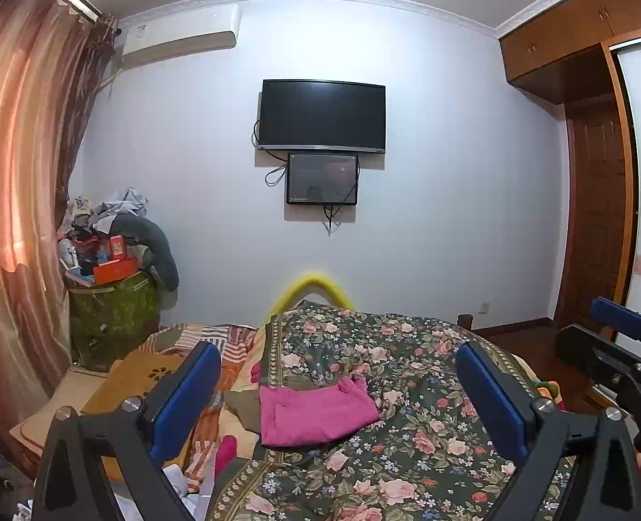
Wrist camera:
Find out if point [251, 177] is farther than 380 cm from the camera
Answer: no
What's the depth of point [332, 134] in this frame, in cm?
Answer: It's roughly 150 cm from the lens.
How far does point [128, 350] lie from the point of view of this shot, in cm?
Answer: The camera is 124 cm from point [128, 350].
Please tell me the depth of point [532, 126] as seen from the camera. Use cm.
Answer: Maybe 162 cm.
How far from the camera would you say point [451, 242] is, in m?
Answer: Maybe 1.75 m.
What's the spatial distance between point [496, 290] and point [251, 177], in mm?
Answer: approx 1894 mm
